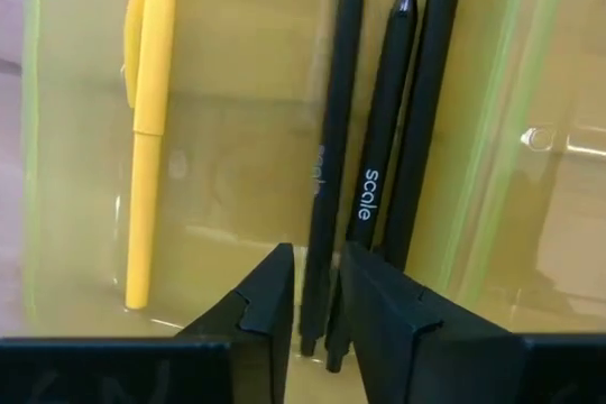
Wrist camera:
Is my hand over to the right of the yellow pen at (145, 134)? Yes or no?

yes

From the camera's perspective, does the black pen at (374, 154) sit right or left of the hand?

right

